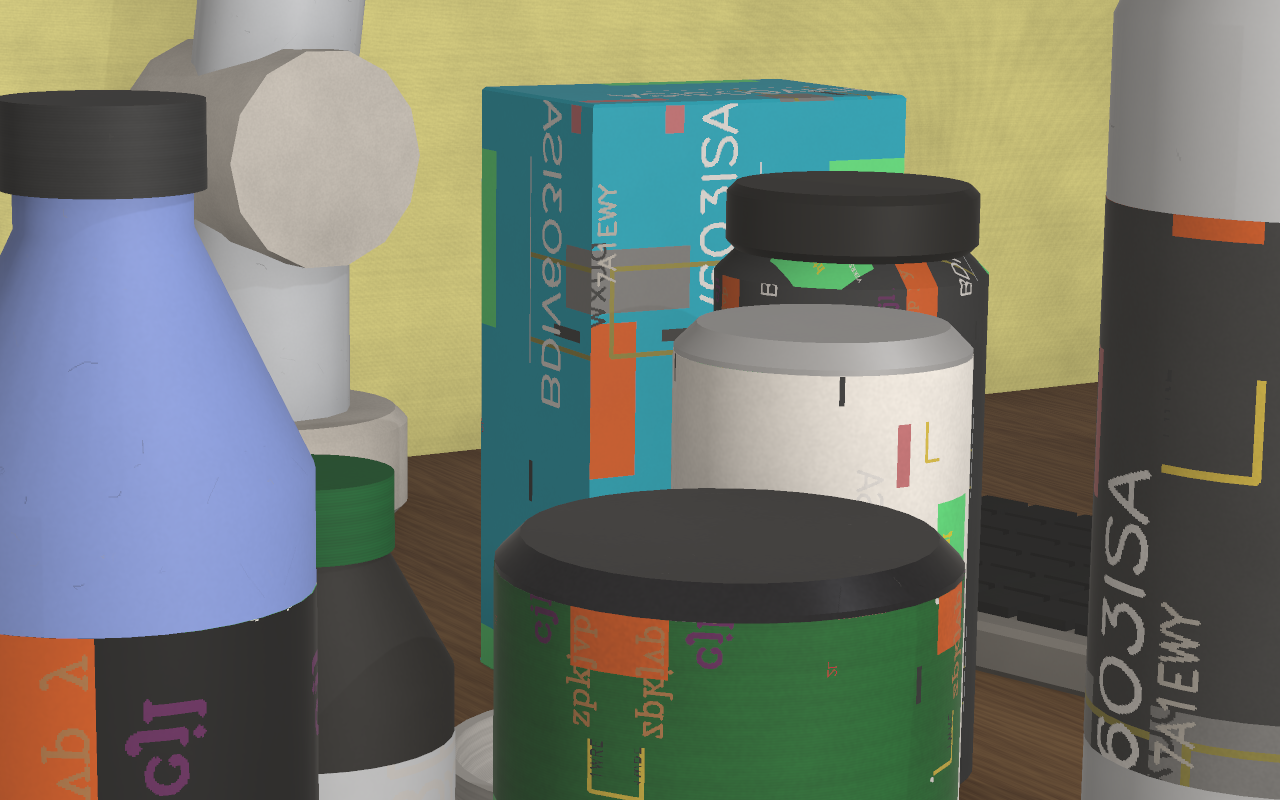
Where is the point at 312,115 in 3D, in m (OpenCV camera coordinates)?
(-0.103, -0.090, 0.907)

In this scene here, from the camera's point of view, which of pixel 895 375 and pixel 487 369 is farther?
pixel 487 369

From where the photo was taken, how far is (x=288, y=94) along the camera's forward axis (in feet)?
2.955

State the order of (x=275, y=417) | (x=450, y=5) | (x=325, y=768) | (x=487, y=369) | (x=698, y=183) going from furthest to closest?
(x=450, y=5) > (x=487, y=369) > (x=698, y=183) > (x=325, y=768) > (x=275, y=417)

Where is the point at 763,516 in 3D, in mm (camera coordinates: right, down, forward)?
(20, 19, 463)

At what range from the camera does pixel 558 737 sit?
16.94 inches

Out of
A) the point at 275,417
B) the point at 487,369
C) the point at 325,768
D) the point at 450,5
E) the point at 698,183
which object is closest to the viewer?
the point at 275,417

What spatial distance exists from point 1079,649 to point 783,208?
183 mm

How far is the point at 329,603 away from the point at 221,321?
7.6 centimetres

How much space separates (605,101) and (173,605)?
32.9cm

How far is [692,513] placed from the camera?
46.5cm

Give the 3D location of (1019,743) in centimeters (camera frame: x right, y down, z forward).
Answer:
(9.4, 8.5, 71.4)

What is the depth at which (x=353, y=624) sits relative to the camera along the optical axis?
47.4cm

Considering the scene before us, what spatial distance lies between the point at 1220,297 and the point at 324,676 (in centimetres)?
18.4

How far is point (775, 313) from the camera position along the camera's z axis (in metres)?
0.518

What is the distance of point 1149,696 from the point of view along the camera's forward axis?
1.827 ft

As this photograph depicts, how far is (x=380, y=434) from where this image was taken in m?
0.935

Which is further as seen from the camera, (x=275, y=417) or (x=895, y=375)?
(x=895, y=375)

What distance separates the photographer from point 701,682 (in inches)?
16.46

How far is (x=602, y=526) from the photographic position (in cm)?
45.5

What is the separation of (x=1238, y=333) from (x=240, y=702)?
0.712 ft

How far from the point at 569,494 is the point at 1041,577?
161mm

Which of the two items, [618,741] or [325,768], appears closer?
[618,741]
